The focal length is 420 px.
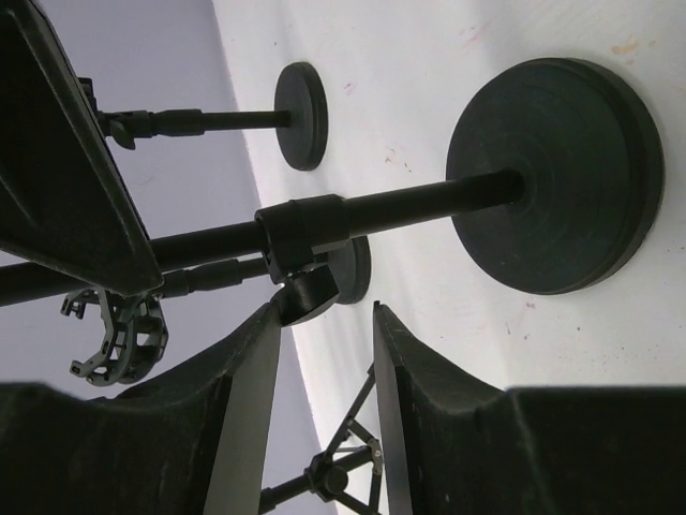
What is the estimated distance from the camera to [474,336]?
11.12 inches

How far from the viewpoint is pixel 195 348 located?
0.59m

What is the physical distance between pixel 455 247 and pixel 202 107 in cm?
53.9

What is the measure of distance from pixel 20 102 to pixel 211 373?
0.279ft

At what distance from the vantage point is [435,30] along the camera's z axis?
0.859ft

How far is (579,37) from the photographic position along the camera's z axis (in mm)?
186

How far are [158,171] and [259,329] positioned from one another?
58.0cm

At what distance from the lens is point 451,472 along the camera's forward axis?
0.05 metres

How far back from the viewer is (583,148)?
17.6 cm

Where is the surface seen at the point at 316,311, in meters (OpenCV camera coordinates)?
(-0.010, 0.017, 0.147)

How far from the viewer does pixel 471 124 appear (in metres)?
0.22

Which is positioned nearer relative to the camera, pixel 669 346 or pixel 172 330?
pixel 669 346

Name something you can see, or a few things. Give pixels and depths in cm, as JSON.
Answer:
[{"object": "pole", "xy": [418, 204], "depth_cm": 17.1}]

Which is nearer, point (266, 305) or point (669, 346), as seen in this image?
point (266, 305)

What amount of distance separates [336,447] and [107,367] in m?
0.21

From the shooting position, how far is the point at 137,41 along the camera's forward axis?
0.64m

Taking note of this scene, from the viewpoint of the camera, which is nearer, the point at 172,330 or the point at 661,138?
the point at 661,138

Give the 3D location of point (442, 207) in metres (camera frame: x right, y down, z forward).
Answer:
(0.041, -0.023, 0.177)
